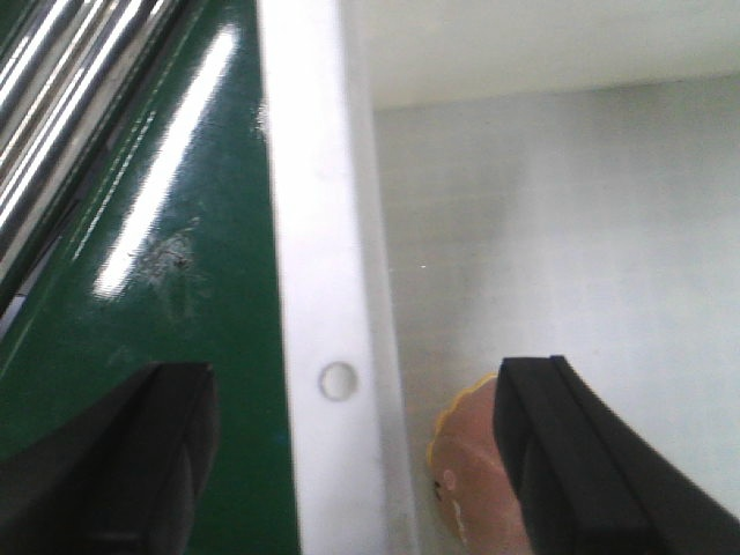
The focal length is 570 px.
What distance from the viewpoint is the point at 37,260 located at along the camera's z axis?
0.350 metres

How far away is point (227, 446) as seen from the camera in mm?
319

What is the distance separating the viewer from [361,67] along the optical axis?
131mm

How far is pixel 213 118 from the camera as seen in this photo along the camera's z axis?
363 mm

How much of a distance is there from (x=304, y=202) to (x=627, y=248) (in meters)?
0.259

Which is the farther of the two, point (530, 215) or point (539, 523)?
point (530, 215)

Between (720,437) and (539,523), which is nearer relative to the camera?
(539,523)

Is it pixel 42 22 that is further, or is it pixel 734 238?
pixel 42 22

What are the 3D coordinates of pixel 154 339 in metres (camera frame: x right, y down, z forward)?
(-0.116, 0.050, 0.334)

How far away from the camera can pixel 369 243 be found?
122mm

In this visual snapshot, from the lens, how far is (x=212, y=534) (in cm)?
30.7

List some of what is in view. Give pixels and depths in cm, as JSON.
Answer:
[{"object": "pinkish-brown plush toy", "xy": [470, 468], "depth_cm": 25.8}]

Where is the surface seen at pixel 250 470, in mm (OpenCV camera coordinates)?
(-57, 119, 315)

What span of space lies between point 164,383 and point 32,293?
29.0cm

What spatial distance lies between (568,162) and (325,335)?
25.9cm

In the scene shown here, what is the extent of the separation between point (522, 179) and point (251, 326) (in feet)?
0.582

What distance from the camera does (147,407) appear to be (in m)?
0.095

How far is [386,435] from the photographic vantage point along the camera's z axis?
0.110 m
